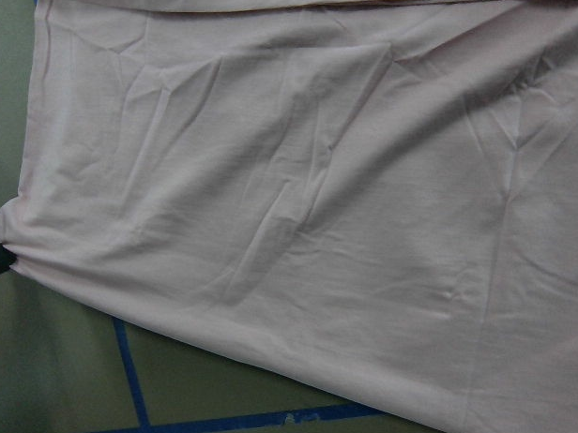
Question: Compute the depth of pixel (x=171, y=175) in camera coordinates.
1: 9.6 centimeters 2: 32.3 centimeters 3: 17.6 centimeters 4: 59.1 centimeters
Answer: 2

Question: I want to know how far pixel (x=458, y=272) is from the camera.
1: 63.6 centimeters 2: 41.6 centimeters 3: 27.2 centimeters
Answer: 3

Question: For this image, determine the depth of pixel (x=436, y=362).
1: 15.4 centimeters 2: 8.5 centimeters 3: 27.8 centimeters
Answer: 3

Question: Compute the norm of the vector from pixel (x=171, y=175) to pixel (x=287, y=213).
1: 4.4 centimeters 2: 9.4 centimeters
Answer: 2

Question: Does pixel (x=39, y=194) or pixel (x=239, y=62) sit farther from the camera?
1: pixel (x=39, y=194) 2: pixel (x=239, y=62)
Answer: 1

